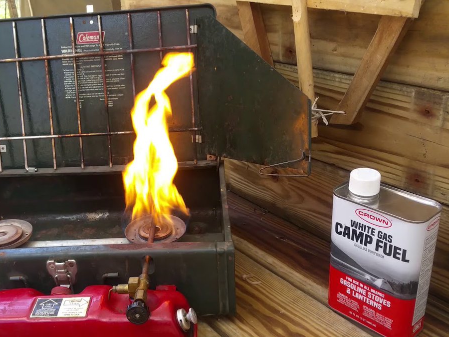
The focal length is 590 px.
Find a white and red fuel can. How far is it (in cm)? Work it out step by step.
Pixel: (381, 254)
Edge pixels: (374, 170), (387, 336)
Size in the image = √((387 - 374)² + (336 - 170)²) = 167 px
Physical size ≈ 20.5 cm
Distance = focal length × physical size / size in the image = 590 × 20.5 / 167 = 72.4 cm
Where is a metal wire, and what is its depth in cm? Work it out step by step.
Pixel: (48, 93)
Edge pixels: (42, 18), (55, 168)
Size in the image = √((55 - 42)² + (168 - 18)²) = 151 px
Physical size ≈ 25.7 cm
Distance = focal length × physical size / size in the image = 590 × 25.7 / 151 = 100.4 cm
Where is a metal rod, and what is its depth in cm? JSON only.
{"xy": [91, 53], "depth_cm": 99.0}
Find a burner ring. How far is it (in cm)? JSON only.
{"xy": [1, 234], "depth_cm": 92.7}
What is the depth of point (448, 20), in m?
0.738
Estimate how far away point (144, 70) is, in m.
1.001
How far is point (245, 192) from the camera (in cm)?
114.6
